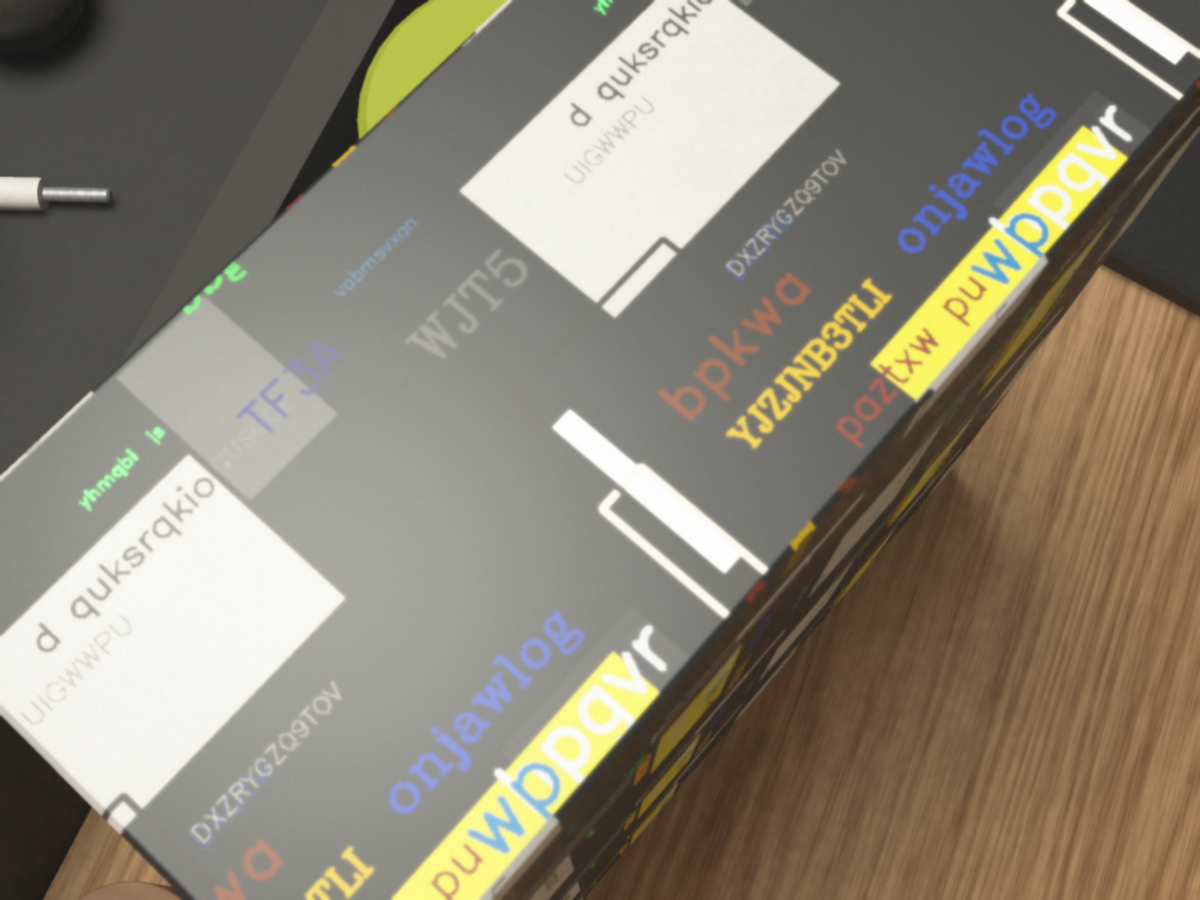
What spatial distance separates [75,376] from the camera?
1.265 ft

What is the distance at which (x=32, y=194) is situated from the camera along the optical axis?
1.290 feet

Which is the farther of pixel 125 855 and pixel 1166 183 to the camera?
pixel 1166 183

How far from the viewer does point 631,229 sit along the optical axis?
15.6 cm

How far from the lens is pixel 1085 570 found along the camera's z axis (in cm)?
37.3

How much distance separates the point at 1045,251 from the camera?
15.5 cm

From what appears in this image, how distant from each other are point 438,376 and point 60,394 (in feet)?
0.865

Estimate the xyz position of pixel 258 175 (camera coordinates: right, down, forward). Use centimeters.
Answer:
(-7.4, -5.9, 32.3)

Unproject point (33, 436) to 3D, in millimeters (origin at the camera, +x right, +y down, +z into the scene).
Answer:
(-144, -3, 380)

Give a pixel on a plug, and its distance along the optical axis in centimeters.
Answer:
(42,194), 39.6 centimeters

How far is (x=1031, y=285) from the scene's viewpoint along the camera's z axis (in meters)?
0.160

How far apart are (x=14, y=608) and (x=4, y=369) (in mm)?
265

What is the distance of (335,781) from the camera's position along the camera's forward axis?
0.452 feet

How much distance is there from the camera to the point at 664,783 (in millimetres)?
269

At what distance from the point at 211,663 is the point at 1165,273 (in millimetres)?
314

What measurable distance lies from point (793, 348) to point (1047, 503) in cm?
24.6

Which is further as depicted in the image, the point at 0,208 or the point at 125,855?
the point at 0,208

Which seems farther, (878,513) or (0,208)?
(0,208)
